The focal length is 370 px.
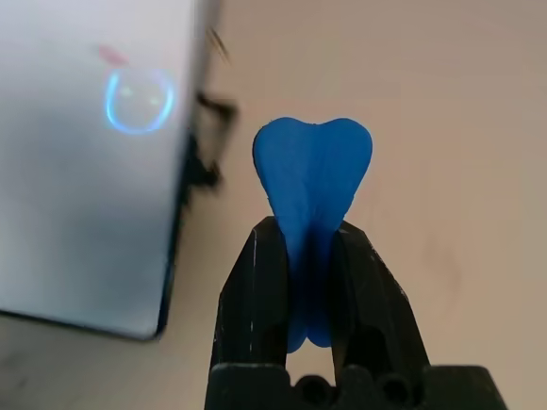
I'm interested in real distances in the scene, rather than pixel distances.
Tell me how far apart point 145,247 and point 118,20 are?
0.358 feet

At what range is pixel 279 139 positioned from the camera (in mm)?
102

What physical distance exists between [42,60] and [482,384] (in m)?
0.200

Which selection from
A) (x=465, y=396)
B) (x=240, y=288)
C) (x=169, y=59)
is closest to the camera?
(x=465, y=396)

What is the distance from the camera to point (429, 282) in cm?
23.9

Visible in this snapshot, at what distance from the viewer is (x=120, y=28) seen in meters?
0.162

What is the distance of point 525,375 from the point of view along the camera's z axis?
22.5 cm

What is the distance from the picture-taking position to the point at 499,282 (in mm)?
243

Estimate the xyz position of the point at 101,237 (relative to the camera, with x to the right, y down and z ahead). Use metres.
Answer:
(-0.091, 0.017, 0.195)

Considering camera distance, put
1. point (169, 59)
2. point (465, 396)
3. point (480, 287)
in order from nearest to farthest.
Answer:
point (465, 396) < point (169, 59) < point (480, 287)

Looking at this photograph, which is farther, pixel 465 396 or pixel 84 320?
pixel 84 320

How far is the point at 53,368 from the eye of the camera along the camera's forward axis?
203 millimetres

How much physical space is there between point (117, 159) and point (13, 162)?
0.053 metres

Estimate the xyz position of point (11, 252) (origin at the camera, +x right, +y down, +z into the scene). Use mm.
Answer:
(-142, 26, 200)

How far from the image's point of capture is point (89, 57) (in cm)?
16.6

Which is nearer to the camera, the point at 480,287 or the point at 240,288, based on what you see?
the point at 240,288

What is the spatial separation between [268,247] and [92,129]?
0.410 feet

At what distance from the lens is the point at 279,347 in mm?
76

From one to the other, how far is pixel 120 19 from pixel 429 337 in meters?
0.241

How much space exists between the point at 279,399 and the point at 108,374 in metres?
0.182

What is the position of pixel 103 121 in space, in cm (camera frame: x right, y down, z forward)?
(-8.1, -4.0, 17.5)

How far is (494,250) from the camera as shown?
0.250 metres

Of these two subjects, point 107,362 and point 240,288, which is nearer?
point 240,288
